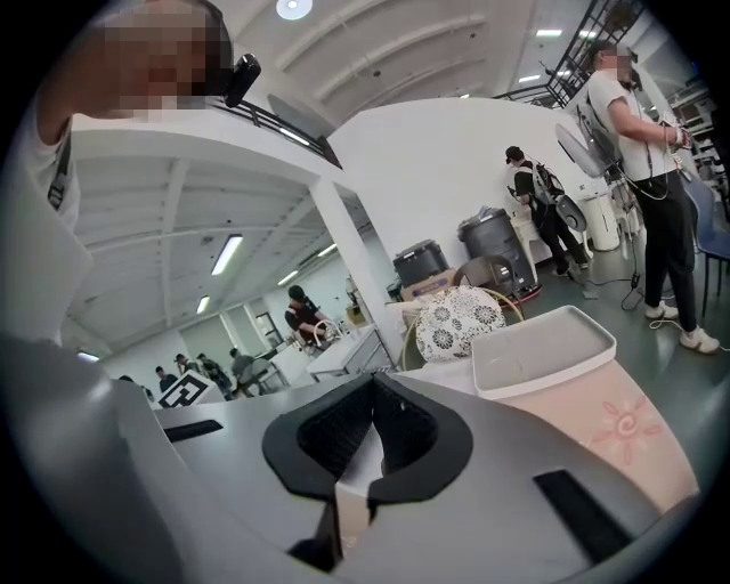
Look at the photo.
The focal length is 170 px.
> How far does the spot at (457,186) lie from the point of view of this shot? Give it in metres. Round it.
2.0
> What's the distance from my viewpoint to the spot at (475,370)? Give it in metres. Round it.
0.3
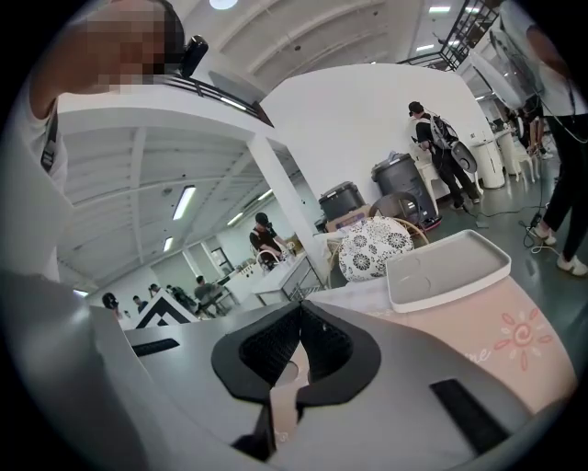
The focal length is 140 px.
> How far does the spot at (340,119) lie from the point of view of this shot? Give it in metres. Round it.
1.9
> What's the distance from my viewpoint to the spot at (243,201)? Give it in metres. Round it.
4.5
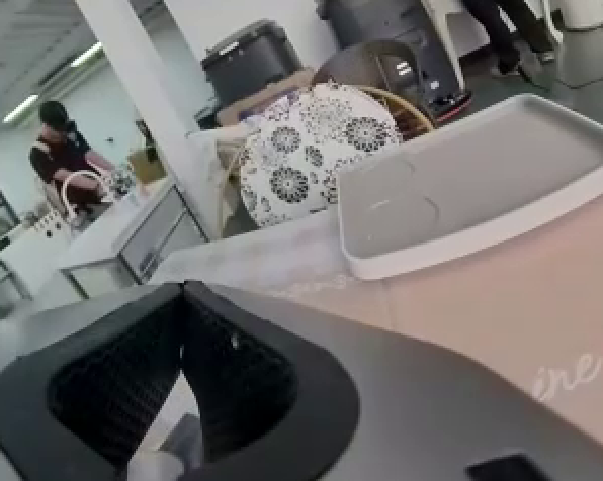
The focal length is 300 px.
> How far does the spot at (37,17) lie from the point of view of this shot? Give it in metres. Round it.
1.7
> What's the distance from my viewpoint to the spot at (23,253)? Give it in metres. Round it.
2.7
